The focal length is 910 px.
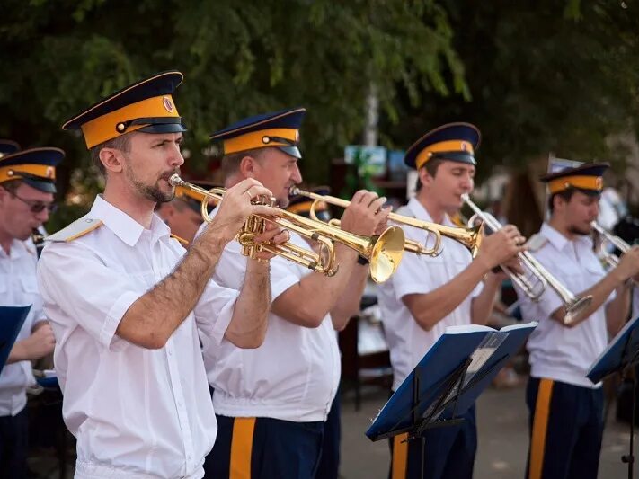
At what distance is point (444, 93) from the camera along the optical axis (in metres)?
7.54

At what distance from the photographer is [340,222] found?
3.79m

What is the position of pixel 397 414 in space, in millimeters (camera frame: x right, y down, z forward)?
(283, 633, 3288)

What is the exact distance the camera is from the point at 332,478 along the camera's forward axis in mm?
4348

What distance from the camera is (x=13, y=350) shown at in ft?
13.4

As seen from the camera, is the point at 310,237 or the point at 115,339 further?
the point at 310,237

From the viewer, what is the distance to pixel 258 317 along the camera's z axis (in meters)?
3.17

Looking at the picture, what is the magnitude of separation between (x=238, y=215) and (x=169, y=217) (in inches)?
106

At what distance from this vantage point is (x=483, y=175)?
10509mm

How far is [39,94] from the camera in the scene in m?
6.25

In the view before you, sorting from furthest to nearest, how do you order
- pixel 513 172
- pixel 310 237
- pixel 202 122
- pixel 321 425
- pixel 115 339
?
pixel 513 172, pixel 202 122, pixel 321 425, pixel 310 237, pixel 115 339

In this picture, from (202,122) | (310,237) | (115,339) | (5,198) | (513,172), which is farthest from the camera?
(513,172)

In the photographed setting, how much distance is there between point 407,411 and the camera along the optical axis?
331 cm

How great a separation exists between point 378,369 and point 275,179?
6.10 meters

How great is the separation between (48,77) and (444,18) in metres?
3.29

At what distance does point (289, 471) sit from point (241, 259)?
89 cm

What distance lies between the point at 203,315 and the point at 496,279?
205cm

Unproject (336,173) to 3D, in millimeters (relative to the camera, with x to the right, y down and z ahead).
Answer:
(162, -621, 8618)

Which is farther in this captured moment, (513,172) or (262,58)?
(513,172)

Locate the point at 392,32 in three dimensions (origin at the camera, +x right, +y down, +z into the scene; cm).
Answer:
(58, -165, 727)

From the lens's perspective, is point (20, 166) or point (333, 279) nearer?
point (333, 279)

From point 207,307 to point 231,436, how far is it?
81cm

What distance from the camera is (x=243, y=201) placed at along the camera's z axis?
9.38ft
